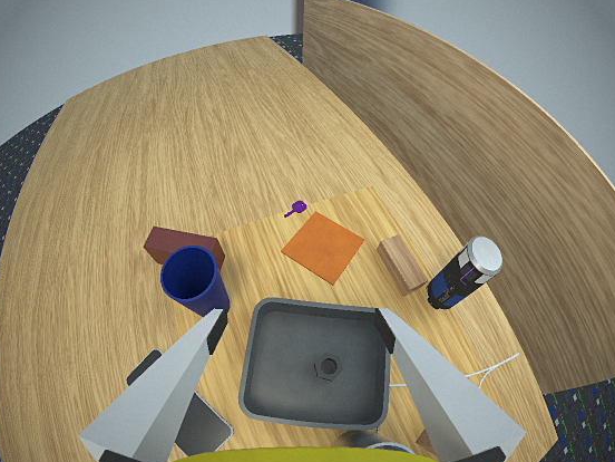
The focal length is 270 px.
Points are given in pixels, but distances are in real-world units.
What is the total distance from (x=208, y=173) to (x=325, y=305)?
350 millimetres

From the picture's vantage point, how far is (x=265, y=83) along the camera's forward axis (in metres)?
0.73

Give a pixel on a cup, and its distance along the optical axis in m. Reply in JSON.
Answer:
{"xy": [193, 279], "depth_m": 0.328}

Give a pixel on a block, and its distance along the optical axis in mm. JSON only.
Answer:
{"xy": [401, 265], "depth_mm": 374}

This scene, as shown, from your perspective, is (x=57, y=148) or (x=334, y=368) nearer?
(x=334, y=368)

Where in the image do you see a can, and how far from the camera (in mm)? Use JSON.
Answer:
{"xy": [465, 273], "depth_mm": 280}

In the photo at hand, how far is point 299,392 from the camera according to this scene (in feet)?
0.97

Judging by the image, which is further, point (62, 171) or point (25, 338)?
point (62, 171)

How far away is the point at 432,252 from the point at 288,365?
29.2 centimetres

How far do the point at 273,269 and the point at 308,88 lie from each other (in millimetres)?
567

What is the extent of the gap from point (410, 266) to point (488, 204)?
345mm

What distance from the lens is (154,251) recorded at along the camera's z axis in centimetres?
35.2

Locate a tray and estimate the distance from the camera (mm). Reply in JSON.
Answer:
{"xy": [295, 358], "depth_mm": 322}

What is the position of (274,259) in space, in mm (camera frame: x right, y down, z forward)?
(-49, 43, 405)

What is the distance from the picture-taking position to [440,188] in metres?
0.69

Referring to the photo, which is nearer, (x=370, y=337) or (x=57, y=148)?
(x=370, y=337)

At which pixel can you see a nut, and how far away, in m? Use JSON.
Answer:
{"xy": [332, 359], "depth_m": 0.311}

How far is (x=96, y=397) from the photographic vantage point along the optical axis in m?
0.26

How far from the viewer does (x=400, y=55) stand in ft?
2.08

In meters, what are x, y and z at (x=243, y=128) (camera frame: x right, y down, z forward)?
(-0.148, -0.238, 0.591)

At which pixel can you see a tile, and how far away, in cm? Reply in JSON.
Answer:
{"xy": [323, 247], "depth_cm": 41.6}

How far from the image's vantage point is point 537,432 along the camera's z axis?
238 millimetres

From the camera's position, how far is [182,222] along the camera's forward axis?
438mm
